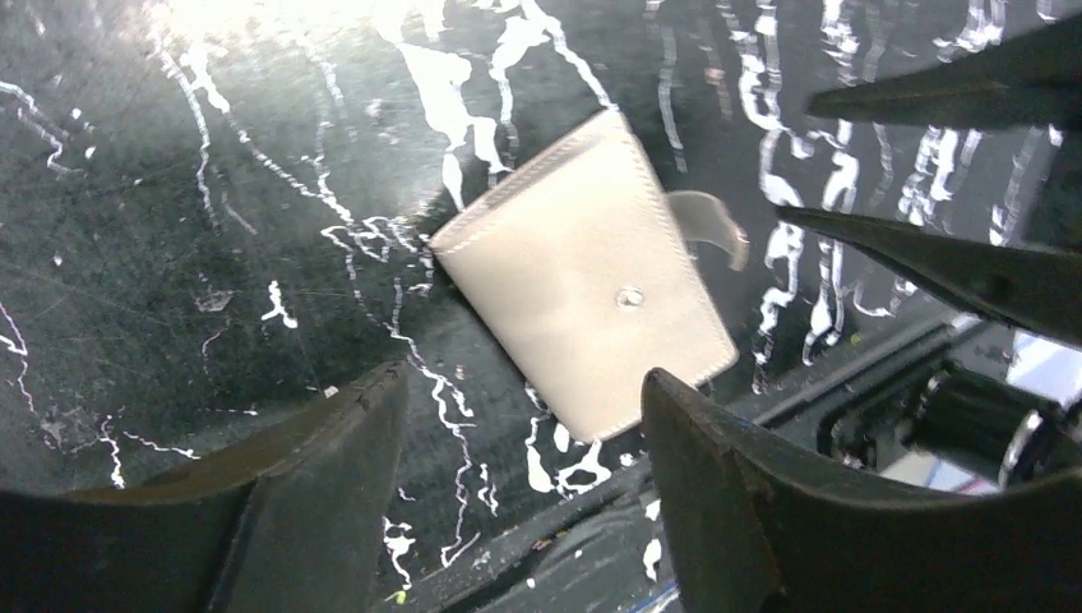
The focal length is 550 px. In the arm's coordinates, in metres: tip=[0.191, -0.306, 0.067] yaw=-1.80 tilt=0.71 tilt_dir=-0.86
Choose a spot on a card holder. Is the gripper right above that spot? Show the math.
Card holder: pixel (562, 254)
Spot straight below the gripper: (451, 315)
Error right in the image ≈ 0.029 m
Error up in the image ≈ 0.025 m
Image right, in the arm's axes = (cos(yaw), sin(yaw)) = (cos(-1.80), sin(-1.80)) = (-0.227, -0.974)
Image up, in the arm's axes = (-sin(yaw), cos(yaw)) = (0.974, -0.227)
Move = error right * image right + error up * image up = 0.029 * (-0.227, -0.974) + 0.025 * (0.974, -0.227) = (0.018, -0.034) m
New position = tip + move = (0.191, -0.306) + (0.018, -0.034) = (0.209, -0.340) m
Distance to move = sqrt(0.018^2 + (-0.034)^2) = 0.038 m
Lined up (within 0.02 m)? 0.038 >= 0.02, so no
